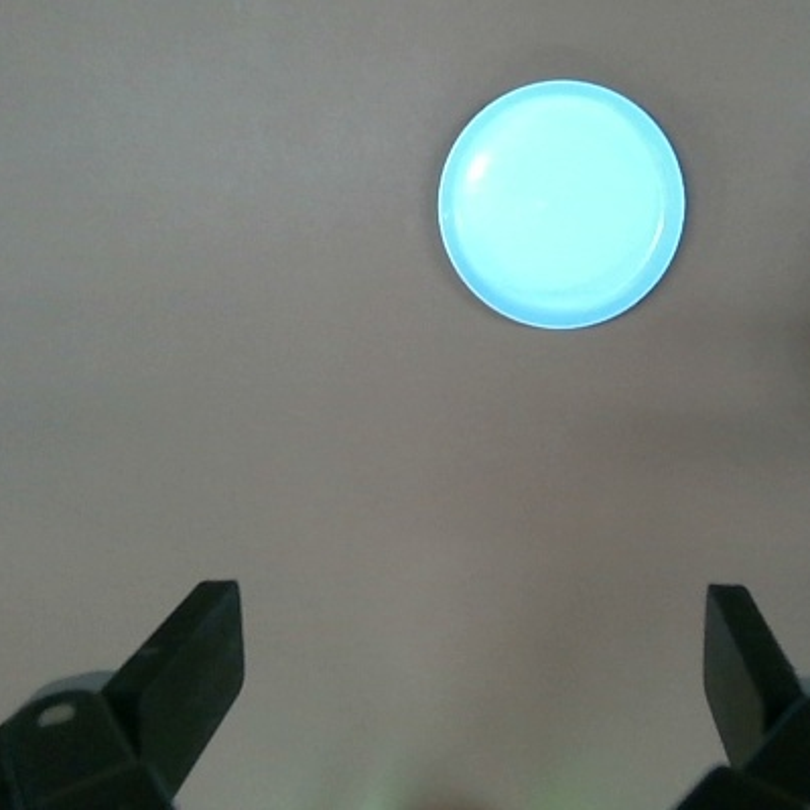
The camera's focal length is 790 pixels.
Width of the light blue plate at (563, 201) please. 7.3 inches
